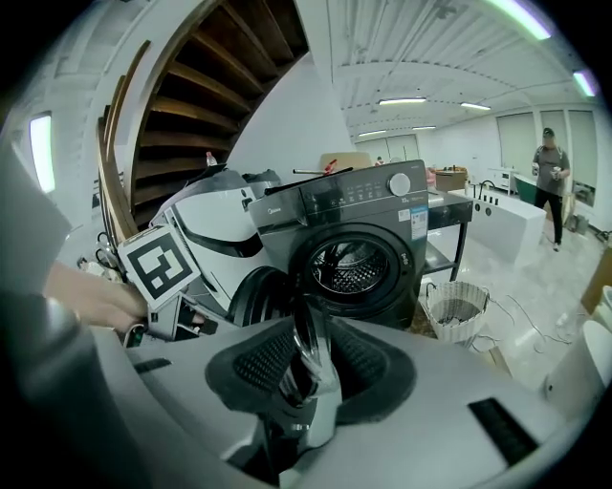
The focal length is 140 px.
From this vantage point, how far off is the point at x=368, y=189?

Roughly 39.6 centimetres from the viewpoint.

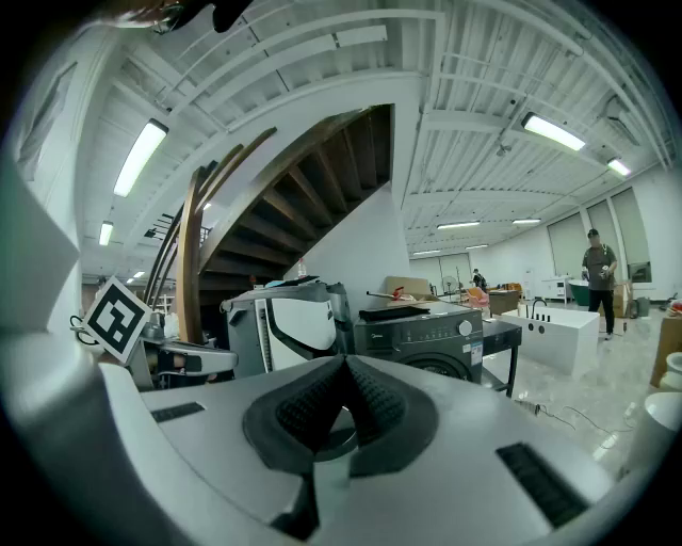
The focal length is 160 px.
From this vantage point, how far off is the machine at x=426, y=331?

Roughly 68.5 centimetres from the viewpoint.

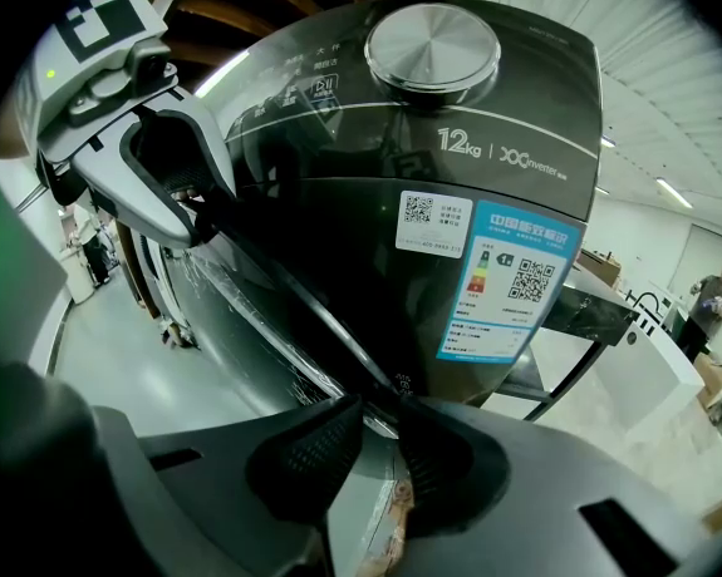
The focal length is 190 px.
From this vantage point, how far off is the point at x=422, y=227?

Roughly 10.6 centimetres from the viewpoint.

